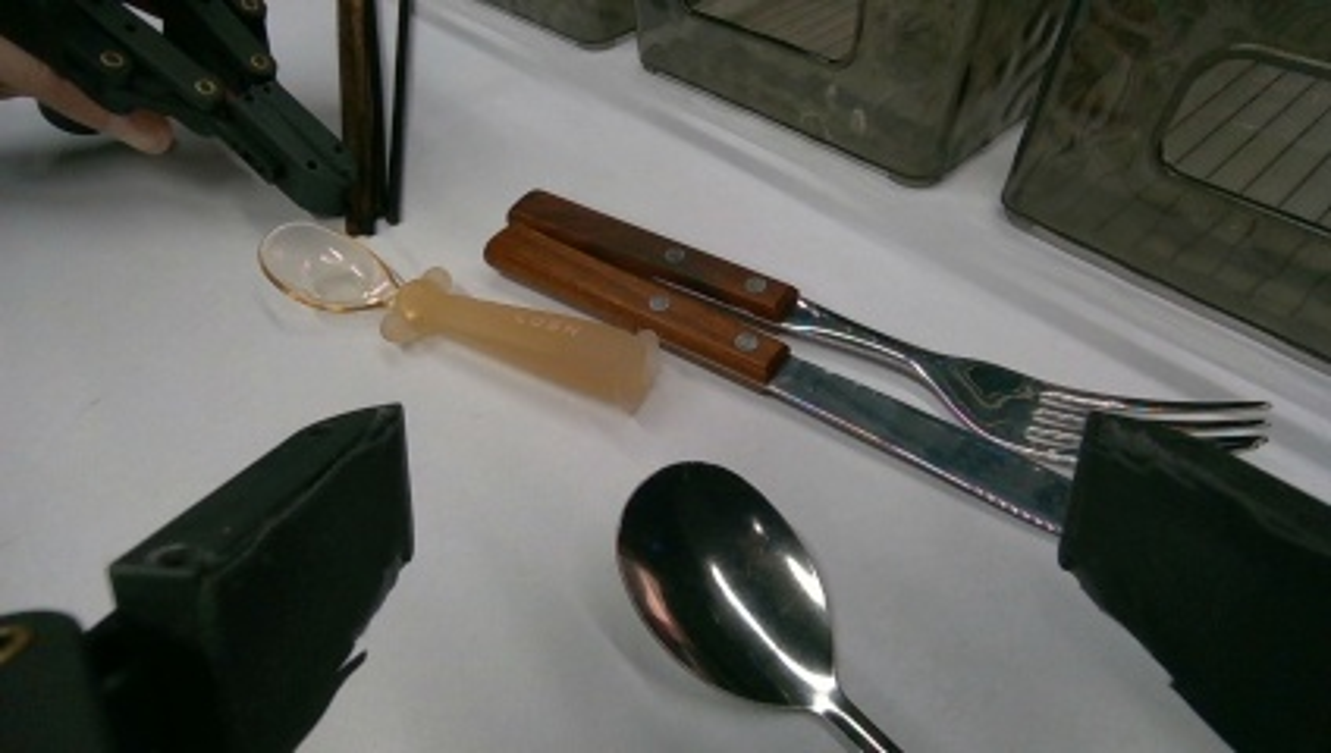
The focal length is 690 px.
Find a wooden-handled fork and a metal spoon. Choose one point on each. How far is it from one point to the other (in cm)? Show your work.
Wooden-handled fork: pixel (1006, 384), depth ≈ 16.6 cm
Metal spoon: pixel (723, 582), depth ≈ 12.7 cm
Offset across the image ≈ 8.1 cm
Depth offset = 16.6 - 12.7 = 3.9 cm
Distance = √(offset across the image² + depth offset²) = √(8.1² + 3.9²) = 9.0 cm
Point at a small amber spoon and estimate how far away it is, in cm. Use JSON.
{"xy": [503, 331], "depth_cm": 18.1}
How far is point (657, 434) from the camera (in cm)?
16.8
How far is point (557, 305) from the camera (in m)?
0.20
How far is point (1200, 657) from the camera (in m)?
0.07
